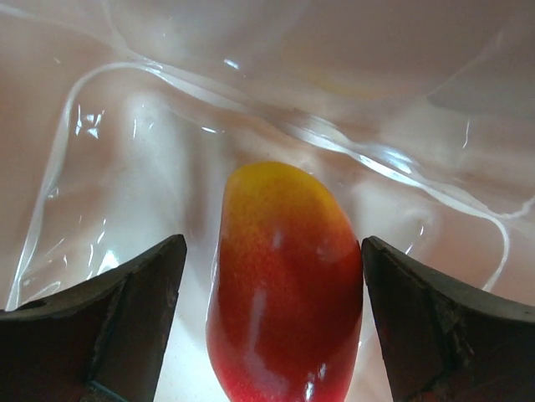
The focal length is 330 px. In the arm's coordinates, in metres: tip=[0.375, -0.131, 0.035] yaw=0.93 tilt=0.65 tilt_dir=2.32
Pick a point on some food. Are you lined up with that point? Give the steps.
Food: at (285, 311)
Spot straight below the gripper: (273, 243)
Gap right in the picture ≈ -0.002 m
Gap up in the picture ≈ -0.009 m
Picture right, in the arm's axes = (cos(yaw), sin(yaw)) = (cos(0.93), sin(0.93)) = (0.598, 0.802)
Picture up, in the arm's axes = (-sin(yaw), cos(yaw)) = (-0.802, 0.598)
Move = gap right × picture right + gap up × picture up = -0.002 × (0.598, 0.802) + (-0.009) × (-0.802, 0.598) = (0.006, -0.007) m
Target = tip + move = (0.375, -0.131) + (0.006, -0.007) = (0.381, -0.138) m
Length of the move = √(0.006² + (-0.007)²) = 0.009 m
Lined up (within 0.02 m)? 0.009 < 0.02, so yes
